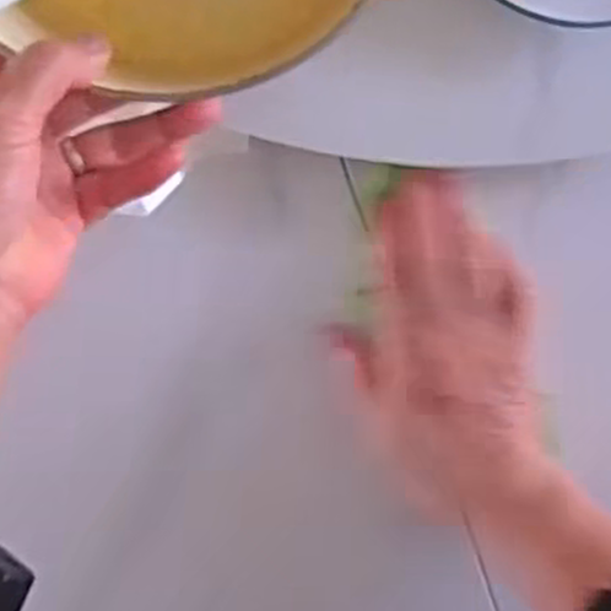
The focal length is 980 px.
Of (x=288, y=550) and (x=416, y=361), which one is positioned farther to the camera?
(x=288, y=550)

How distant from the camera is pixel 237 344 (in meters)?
0.522

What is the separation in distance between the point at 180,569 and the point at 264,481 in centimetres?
5.8

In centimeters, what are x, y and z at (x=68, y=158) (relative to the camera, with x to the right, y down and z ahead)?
(-9.7, -6.2, 42.2)

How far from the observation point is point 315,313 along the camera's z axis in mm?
515

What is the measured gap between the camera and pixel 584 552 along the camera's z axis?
0.452m

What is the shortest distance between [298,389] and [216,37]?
18.7cm

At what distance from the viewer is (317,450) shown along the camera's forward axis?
52.7cm

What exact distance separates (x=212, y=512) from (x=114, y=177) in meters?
0.196

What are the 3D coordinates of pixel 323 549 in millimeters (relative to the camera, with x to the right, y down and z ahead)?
(12, 124, 538)

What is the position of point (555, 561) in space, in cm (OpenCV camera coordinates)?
(11.6, 11.7, 46.2)

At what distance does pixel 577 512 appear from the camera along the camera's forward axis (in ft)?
1.501

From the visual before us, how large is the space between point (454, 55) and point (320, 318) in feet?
0.495

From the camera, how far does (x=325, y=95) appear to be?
0.486 m

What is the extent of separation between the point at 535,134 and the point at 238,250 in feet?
0.533

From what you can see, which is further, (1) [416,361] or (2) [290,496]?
(2) [290,496]

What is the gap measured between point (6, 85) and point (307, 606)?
1.011 feet

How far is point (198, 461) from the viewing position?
531 millimetres

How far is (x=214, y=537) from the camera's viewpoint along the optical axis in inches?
21.13

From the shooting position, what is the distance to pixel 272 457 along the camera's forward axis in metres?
0.532
